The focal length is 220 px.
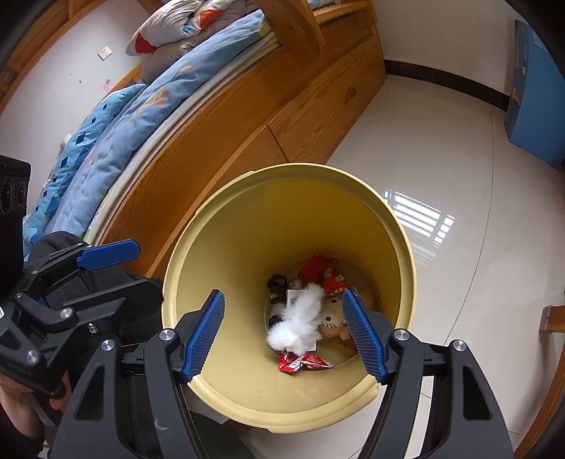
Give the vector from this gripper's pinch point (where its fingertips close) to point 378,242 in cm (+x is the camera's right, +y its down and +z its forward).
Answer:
(10.5, -3.0, 9.3)

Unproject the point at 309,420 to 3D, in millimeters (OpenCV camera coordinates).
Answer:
(23, 152, 131)

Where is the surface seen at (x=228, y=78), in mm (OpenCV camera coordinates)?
(-96, -288, 309)

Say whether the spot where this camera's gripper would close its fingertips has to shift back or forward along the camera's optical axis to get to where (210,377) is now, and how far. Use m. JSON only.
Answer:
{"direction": "forward", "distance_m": 0.071}

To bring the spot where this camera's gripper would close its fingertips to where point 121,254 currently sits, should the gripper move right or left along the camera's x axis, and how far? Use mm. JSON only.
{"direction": "left", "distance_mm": 135}

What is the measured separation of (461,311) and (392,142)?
49.0cm

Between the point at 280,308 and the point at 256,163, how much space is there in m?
0.295

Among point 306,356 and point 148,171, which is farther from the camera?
point 306,356

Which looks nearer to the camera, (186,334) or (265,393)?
(186,334)

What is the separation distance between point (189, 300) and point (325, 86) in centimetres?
55.4

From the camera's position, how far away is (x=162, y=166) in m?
0.291

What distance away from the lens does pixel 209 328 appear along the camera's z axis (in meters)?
0.092

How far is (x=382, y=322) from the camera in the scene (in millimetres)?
83

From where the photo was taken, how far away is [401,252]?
16.5 centimetres

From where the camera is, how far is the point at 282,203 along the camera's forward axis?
0.985 feet

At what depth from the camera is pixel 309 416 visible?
13.5 centimetres

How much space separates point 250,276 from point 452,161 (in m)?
0.605

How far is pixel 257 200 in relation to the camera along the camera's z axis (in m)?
0.295

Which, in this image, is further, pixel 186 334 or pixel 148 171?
pixel 148 171

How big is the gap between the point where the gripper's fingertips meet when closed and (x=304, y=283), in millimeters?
307

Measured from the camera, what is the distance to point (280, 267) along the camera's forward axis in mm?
446

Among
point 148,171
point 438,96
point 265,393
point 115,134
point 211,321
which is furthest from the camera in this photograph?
point 438,96

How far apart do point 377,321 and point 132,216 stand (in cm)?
35.1

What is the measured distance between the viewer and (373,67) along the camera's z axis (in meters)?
0.562

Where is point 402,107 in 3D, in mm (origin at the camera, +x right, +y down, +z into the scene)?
(430, -459, 579)

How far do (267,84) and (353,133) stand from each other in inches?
14.39

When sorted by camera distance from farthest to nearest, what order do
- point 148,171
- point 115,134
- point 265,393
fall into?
point 115,134 > point 148,171 > point 265,393
